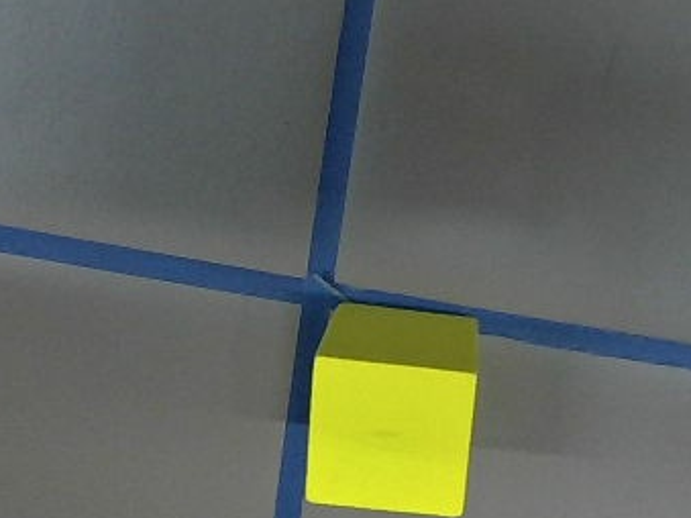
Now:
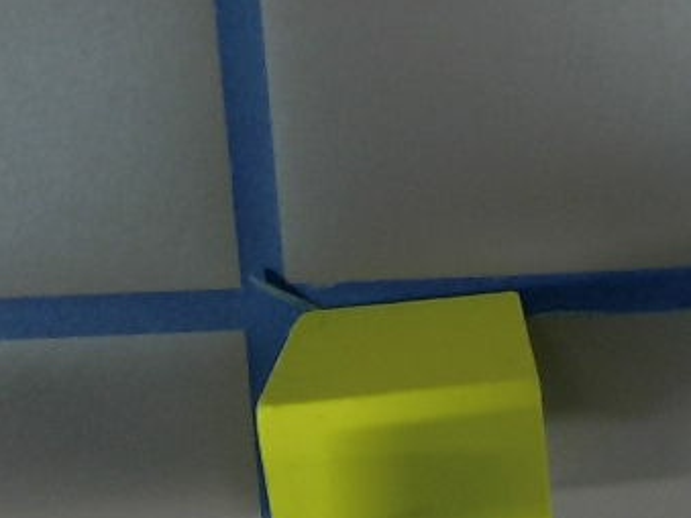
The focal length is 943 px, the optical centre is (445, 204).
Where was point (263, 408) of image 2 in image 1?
[318, 357]
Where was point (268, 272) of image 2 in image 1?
[324, 272]
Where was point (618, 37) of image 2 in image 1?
[571, 179]
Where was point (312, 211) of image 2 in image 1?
[361, 242]
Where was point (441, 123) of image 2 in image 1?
[452, 206]
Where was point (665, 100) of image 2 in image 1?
[592, 223]
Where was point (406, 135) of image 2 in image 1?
[429, 209]
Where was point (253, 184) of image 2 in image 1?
[328, 218]
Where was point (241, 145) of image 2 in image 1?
[326, 193]
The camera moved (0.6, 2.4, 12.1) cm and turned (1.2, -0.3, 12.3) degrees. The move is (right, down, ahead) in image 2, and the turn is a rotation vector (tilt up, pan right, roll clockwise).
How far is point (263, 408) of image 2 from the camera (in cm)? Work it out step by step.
Match in image 1: (318, 357)
Lens distortion: small
Without the rotation = (318, 357) rotated by (-1.2, 0.3, -12.3) degrees = (360, 400)
Shift in x = 360 − 263 = 97 px
Pixels from centre = 360 − 445 = -85 px
Depth = (focal length × move right − pixels from centre × move ahead) / shift = (943 × 0.6 − (-85) × 12.1) / 97 = (565.8 − (-1028.5)) / 97 = 1594.3 / 97 = 16.4 cm
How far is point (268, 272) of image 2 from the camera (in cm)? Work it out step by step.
Match in image 1: (324, 272)
Lens distortion: small
Without the rotation = (324, 272) rotated by (-1.2, 0.3, -12.3) degrees = (348, 315)
Shift in x = 348 − 268 = 80 px
Pixels from centre = 348 − 445 = -97 px
Depth = (focal length × move right − pixels from centre × move ahead) / shift = (943 × 0.6 − (-97) × 12.1) / 80 = (565.8 − (-1173.7)) / 80 = 1739.5 / 80 = 21.7 cm
